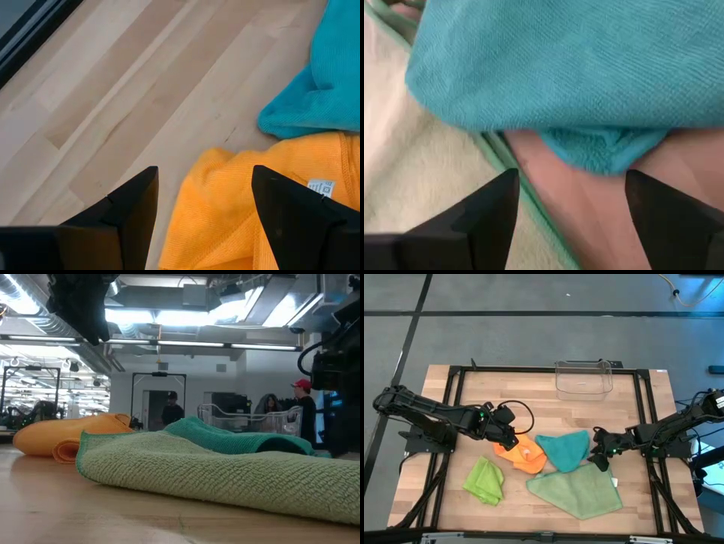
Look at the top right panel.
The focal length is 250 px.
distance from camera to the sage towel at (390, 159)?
Looks like 197mm.
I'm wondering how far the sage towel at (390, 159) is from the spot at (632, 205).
About 181mm apart.
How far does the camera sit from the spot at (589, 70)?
About 115mm.
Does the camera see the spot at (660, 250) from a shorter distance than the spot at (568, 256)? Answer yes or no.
yes
